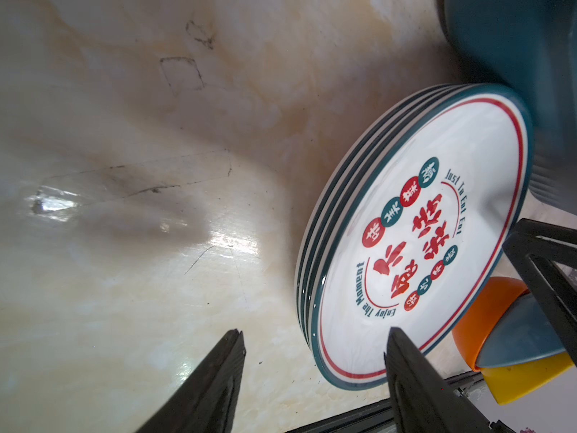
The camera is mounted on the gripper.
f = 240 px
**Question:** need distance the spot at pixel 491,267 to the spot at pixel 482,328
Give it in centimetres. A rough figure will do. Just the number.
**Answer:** 7

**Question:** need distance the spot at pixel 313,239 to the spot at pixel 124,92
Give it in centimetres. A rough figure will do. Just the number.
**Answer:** 9

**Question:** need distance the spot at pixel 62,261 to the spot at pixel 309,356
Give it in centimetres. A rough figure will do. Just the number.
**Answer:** 17

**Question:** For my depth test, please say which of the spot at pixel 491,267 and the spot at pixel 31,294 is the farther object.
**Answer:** spot at pixel 491,267

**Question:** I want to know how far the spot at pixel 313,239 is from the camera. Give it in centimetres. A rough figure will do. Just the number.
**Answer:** 11

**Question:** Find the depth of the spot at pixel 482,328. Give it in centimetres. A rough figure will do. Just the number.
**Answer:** 24

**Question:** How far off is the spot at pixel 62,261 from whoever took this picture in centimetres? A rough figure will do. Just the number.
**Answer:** 10

